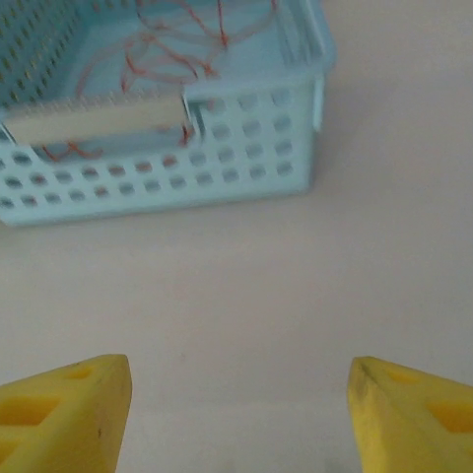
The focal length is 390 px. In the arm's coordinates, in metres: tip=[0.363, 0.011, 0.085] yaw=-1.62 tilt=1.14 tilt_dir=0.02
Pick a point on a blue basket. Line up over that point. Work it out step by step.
Blue basket: at (2, 113)
Where the gripper would land: (263, 436)
Gap right in the picture ≈ -0.104 m
Gap up in the picture ≈ 0.112 m
Picture right, in the arm's axes = (cos(yaw), sin(yaw)) = (cos(-1.62), sin(-1.62)) = (-0.049, -0.999)
Picture up, in the arm's axes = (-sin(yaw), cos(yaw)) = (0.999, -0.049)
Move = gap right × picture right + gap up × picture up = -0.104 × (-0.049, -0.999) + 0.112 × (0.999, -0.049) = (0.117, 0.098) m
Target = tip + move = (0.363, 0.011) + (0.117, 0.098) = (0.480, 0.109) m
Distance to move = √(0.117² + 0.098²) = 0.153 m
Lined up already (within 0.02 m)? 0.153 ≥ 0.02, so no
